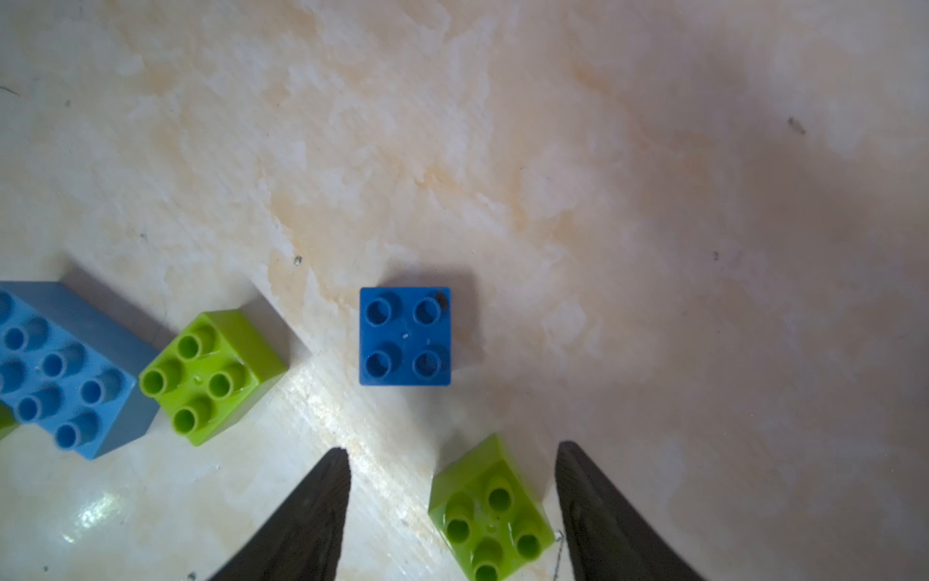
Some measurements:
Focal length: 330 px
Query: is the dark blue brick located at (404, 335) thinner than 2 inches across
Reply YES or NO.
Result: YES.
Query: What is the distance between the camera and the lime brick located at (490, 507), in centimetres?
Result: 10.2 centimetres.
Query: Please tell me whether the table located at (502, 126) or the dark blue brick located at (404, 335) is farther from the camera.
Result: The table.
